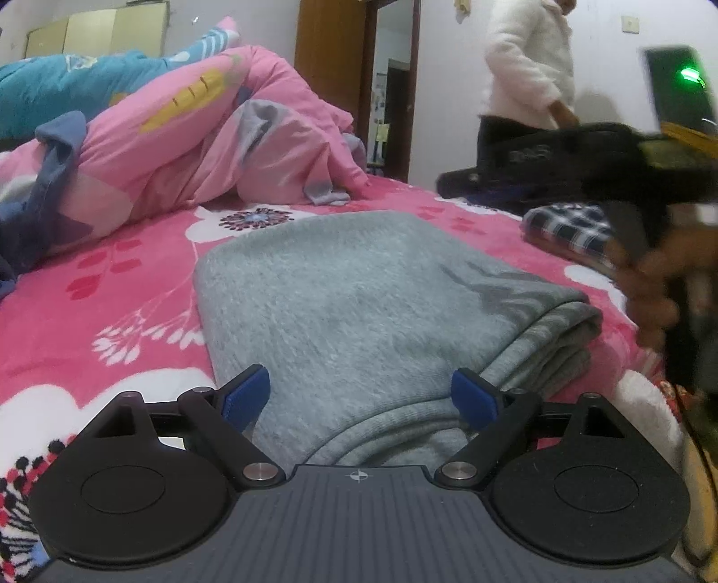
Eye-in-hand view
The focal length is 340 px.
farther from camera: the grey garment located at 359,305 or the point at 599,148?
the grey garment located at 359,305
distance from camera to the person located at 530,76?
66.3 centimeters
Compare the point at 94,153 with the point at 500,196: which one is closer to the camera?
the point at 500,196
Could you tell me how far apart the point at 378,88 and the point at 599,148 really are?
320.5 centimeters
Compare the point at 378,88 with the point at 342,227: which one is closer to the camera?
the point at 342,227
Of the point at 574,244 and the point at 391,23, which one is farther from the camera?
the point at 391,23
Work out how far the grey garment located at 359,305 is from the person located at 530,76.
87.0 centimeters
What is the Euclidean distance between the point at 391,23 and the point at 500,196?
312.3 centimeters
